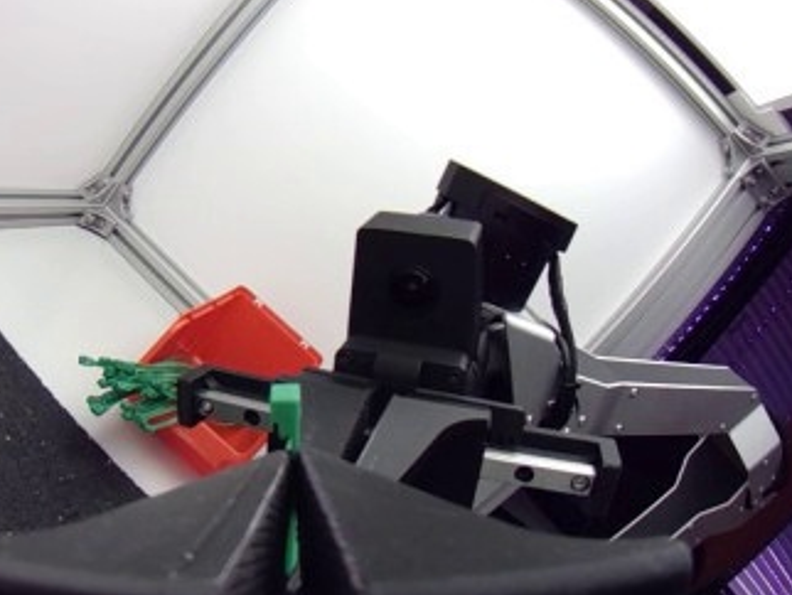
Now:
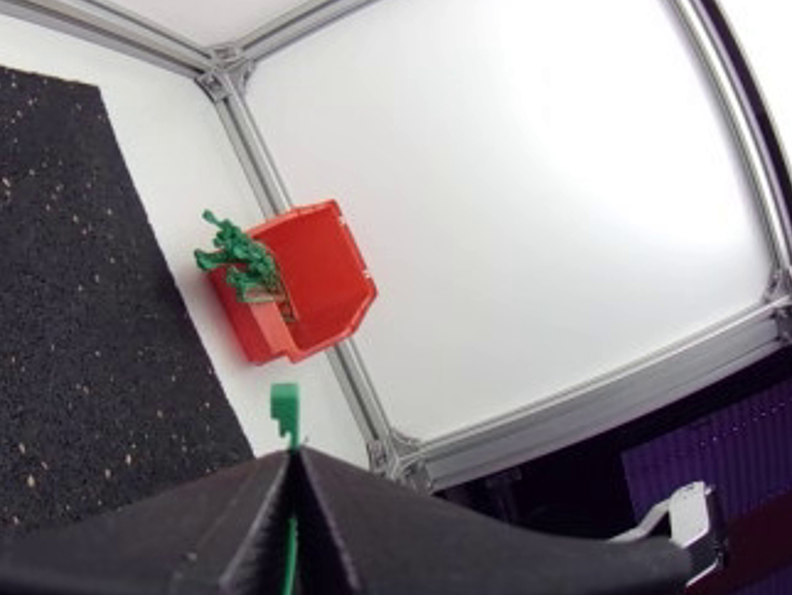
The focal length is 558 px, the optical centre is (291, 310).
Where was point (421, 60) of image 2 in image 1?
[277, 110]
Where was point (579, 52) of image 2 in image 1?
[424, 28]
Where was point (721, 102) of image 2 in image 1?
[590, 3]
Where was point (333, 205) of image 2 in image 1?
[242, 291]
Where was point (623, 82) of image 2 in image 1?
[480, 34]
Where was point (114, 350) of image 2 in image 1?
[28, 525]
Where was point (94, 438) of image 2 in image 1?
out of view
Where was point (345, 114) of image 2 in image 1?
[229, 196]
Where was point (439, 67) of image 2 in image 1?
[296, 110]
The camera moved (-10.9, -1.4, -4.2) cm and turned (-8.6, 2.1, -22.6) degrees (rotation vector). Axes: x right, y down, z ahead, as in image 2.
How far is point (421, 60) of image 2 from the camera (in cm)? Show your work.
Same point in image 1: (277, 110)
Lens distortion: too large to triangulate
Depth by eye ≈ 76.7 cm
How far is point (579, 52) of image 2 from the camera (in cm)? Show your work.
Same point in image 1: (424, 28)
Lens distortion: too large to triangulate
Depth by eye ≈ 69.3 cm
